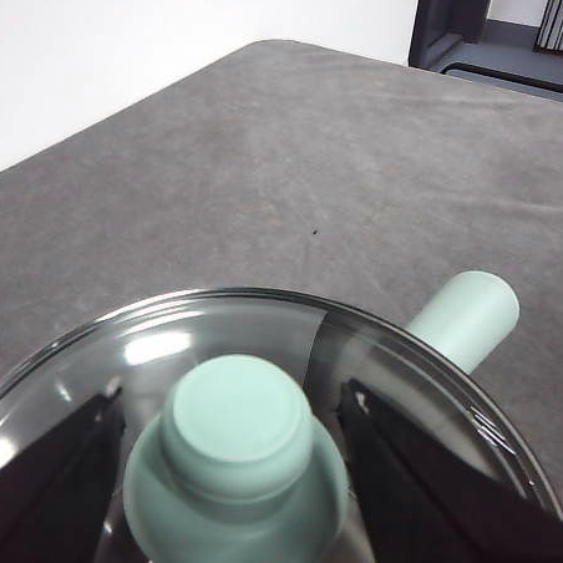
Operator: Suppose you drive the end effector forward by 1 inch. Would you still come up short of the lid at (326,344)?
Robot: Yes
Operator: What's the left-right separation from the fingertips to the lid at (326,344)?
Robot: For the lid at (326,344): 1.2 inches to the right.
